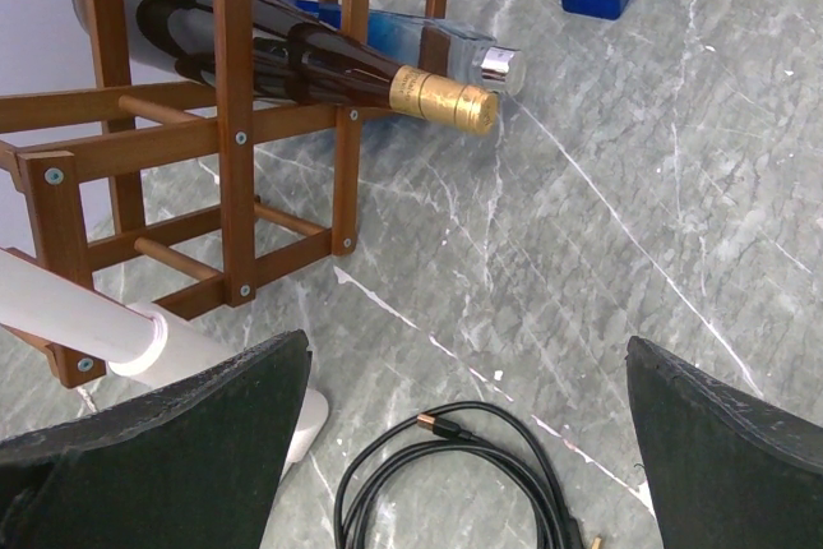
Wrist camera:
Which side of the frame should the wine rack @ (49, 167) be slid toward to align with the gripper?
=> right
In this photo, with respect to the silver cap @ (503, 65), does the wine rack @ (49, 167) appear left or right?
=> left
which direction in depth does the silver cap @ (503, 65) travel to get to the wine rack @ (49, 167): farther from the camera or closer to it?
=> closer
Horizontally, is the bottle @ (315, 68) to the left or right of the gripper in the frame?
=> left
